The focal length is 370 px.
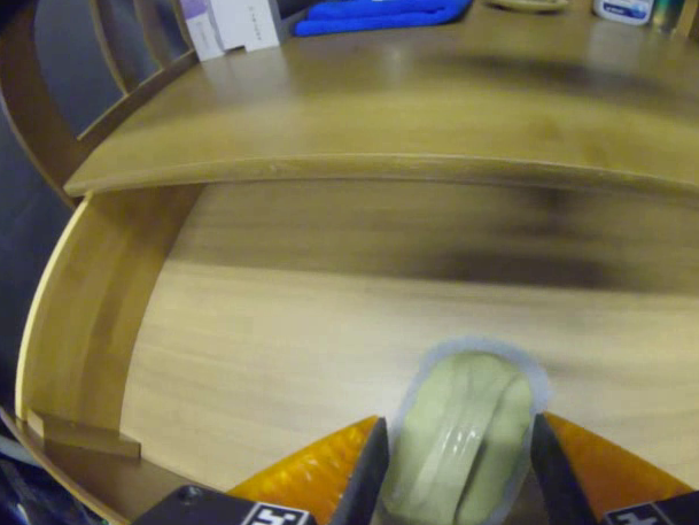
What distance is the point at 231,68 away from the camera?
0.25 meters

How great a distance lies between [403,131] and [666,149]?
0.11 m

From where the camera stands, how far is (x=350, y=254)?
25.7 centimetres

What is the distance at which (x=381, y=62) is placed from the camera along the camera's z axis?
187 mm

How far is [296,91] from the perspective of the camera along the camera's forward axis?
183mm

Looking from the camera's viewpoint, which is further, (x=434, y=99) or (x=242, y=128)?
(x=242, y=128)

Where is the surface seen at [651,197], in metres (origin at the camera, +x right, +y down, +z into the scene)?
(0.106, -0.030, 0.099)

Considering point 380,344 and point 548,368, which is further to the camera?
point 380,344

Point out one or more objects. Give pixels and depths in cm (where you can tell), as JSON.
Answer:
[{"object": "sealed packet", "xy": [465, 444]}, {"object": "open drawer", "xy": [334, 325], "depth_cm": 22.7}, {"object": "cloth", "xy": [387, 10], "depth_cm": 22.9}, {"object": "table", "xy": [467, 122], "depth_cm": 13.1}]

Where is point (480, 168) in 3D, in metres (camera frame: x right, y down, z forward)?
(0.043, -0.038, 0.118)

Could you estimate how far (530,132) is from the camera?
0.395 ft

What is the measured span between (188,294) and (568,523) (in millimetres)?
289

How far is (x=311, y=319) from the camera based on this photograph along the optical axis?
23.4 cm

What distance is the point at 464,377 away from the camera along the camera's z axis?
0.15 metres

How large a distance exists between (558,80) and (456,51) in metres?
0.07

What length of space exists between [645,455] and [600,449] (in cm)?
9.6

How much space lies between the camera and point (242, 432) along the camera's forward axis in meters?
0.20
